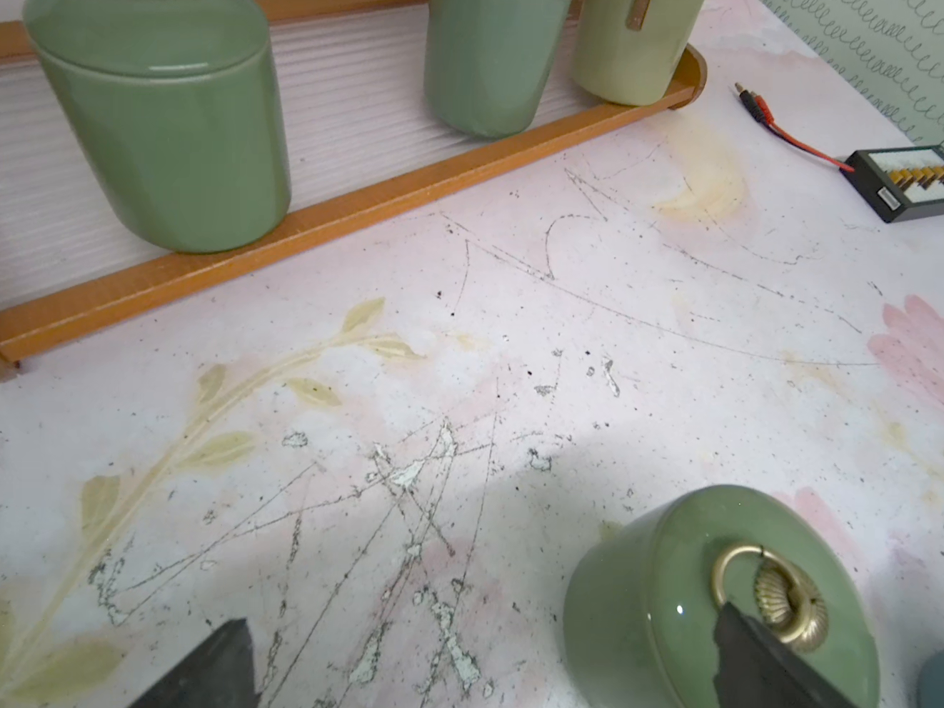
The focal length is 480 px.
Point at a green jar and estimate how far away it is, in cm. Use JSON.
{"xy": [148, 39], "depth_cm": 15.4}
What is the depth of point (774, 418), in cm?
28.1
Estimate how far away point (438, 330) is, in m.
0.25
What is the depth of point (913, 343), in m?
0.35
